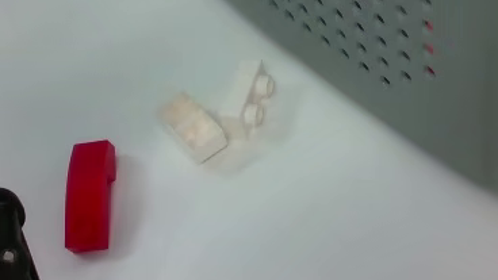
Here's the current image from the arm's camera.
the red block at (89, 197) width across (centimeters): 2
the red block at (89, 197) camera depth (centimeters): 32
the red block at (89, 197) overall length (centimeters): 5
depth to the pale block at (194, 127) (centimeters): 34
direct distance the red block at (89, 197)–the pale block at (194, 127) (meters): 0.05
